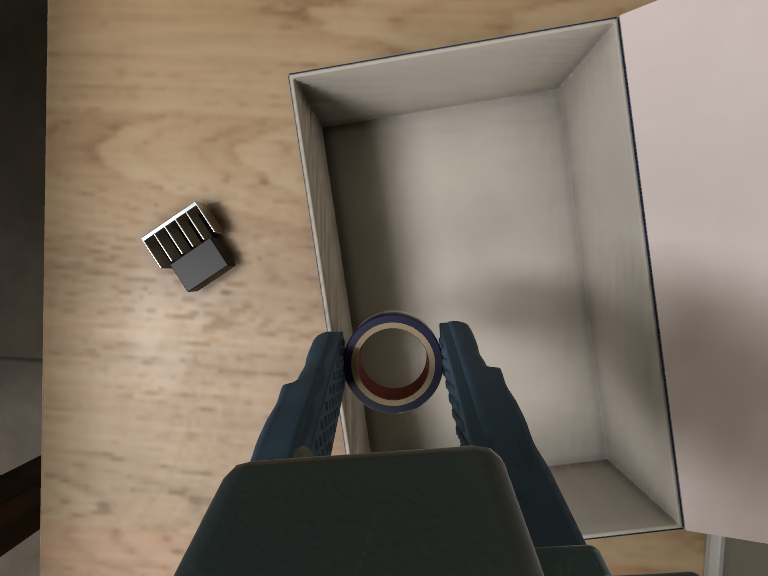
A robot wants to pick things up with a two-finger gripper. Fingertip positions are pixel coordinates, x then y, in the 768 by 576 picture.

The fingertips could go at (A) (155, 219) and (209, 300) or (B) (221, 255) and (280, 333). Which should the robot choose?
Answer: A

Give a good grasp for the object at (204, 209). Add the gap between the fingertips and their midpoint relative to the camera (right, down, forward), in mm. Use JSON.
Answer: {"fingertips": [[155, 278], [238, 221]], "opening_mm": 63, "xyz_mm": [-115, -23, 265]}

